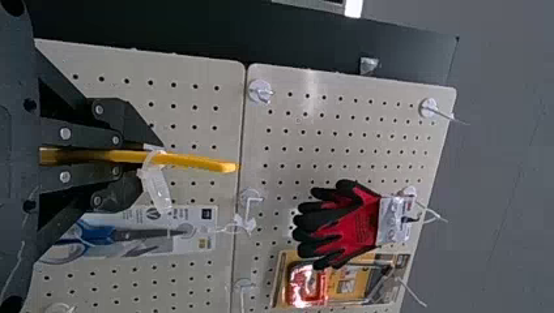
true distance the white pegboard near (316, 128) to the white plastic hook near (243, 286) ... 31.2cm
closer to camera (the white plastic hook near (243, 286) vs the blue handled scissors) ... The blue handled scissors
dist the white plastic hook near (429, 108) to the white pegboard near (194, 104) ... 40.7cm
